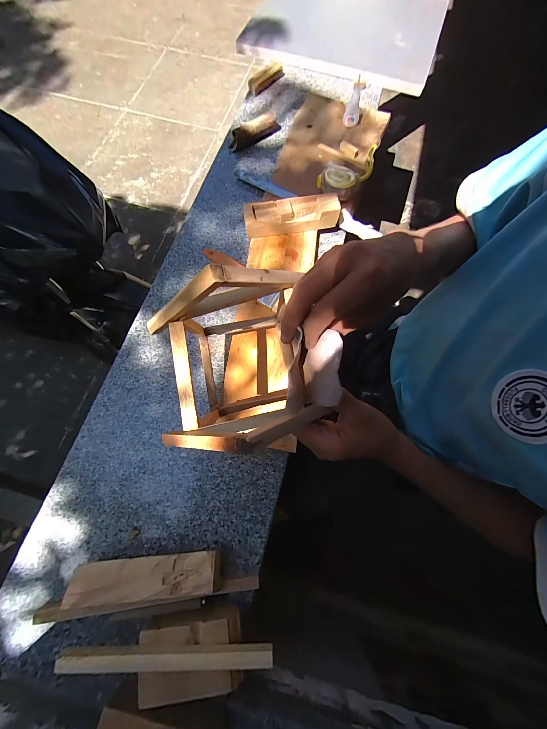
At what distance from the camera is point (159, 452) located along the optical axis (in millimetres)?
357

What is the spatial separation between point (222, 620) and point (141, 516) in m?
0.153

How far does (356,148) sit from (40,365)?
160.8 centimetres

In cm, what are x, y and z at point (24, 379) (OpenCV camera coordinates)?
(-122.6, 7.6, 124.9)

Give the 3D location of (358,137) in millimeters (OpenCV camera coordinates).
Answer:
(178, -474, 528)

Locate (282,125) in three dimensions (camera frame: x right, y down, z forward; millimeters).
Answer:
(20, -522, 554)

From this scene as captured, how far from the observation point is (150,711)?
0.824 feet

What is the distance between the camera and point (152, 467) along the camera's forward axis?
351mm

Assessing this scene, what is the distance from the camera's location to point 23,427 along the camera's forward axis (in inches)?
46.24

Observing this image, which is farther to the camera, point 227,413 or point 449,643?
point 449,643

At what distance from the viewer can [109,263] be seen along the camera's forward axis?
1.441m

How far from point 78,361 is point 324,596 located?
57.86 inches

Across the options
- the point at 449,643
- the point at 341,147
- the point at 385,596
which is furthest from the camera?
the point at 385,596

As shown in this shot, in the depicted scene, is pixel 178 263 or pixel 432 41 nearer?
pixel 178 263

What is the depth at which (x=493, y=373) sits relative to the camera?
210mm

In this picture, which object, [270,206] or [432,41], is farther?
[432,41]

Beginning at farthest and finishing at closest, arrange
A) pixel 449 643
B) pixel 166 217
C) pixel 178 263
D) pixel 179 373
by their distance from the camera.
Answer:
pixel 166 217 > pixel 449 643 > pixel 178 263 > pixel 179 373

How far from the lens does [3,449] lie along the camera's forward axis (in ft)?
3.716

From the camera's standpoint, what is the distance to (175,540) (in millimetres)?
325

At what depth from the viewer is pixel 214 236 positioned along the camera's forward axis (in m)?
0.470

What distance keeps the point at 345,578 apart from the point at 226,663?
0.918 metres

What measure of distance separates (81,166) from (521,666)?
119.98 inches

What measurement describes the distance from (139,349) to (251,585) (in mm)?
357
